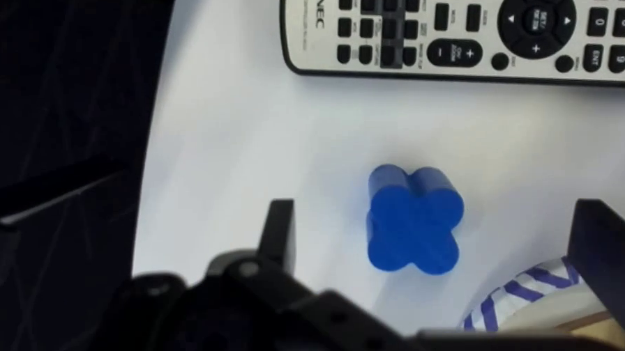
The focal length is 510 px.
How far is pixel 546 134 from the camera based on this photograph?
22.5 centimetres

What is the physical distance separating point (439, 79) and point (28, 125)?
1007 mm

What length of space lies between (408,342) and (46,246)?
113.1cm

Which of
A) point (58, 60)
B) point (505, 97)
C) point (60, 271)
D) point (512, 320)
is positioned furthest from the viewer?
point (60, 271)

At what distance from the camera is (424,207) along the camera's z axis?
19.6 centimetres

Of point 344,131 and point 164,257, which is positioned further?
point 164,257

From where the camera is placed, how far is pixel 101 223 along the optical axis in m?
1.044

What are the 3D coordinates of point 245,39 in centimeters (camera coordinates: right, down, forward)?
(-2.9, -6.0, 22.6)

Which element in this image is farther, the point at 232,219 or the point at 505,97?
the point at 232,219

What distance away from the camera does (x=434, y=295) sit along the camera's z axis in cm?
24.7

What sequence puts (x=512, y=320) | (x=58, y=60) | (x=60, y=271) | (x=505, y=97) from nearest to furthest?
(x=505, y=97) < (x=512, y=320) < (x=58, y=60) < (x=60, y=271)

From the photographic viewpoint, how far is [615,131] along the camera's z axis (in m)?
0.222

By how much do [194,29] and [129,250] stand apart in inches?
35.87

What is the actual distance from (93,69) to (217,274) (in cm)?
96.6

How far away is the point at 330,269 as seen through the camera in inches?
9.76

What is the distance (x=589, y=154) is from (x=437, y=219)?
0.086m

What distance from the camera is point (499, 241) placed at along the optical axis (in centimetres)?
23.9

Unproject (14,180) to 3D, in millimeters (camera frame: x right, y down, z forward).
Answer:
(-589, 8, 1041)

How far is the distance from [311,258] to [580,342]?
162 millimetres

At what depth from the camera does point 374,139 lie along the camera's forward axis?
0.759ft

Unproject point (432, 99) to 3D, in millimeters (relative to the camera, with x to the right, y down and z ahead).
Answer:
(53, -34, 225)

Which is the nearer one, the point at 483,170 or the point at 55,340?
the point at 483,170

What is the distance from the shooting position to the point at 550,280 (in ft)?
0.662
